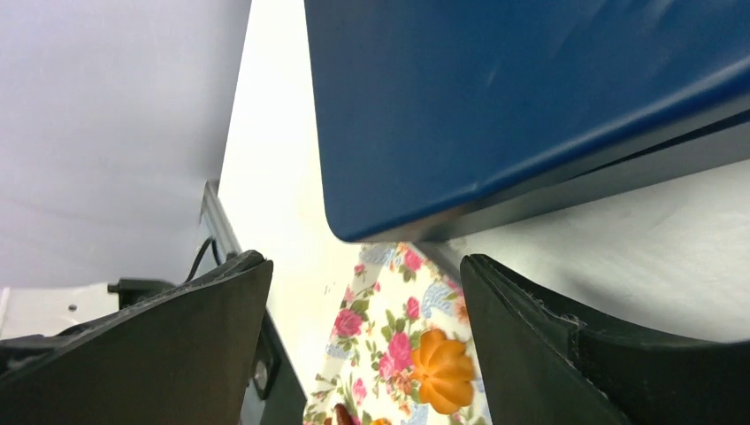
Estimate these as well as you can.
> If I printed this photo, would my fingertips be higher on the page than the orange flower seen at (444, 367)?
Yes.
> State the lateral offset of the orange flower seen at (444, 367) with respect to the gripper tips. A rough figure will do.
Something like 4 cm to the right.
